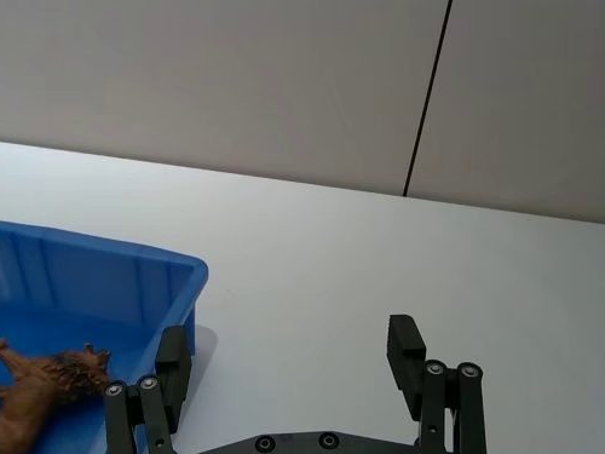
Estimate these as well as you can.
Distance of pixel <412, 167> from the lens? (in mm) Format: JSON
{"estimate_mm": 585}
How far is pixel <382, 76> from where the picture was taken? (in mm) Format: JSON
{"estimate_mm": 527}
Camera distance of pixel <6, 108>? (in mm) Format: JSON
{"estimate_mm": 588}
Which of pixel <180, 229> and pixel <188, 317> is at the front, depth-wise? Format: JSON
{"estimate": "pixel <188, 317>"}
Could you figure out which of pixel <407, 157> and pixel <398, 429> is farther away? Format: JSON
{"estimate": "pixel <407, 157>"}
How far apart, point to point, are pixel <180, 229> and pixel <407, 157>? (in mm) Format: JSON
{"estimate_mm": 280}
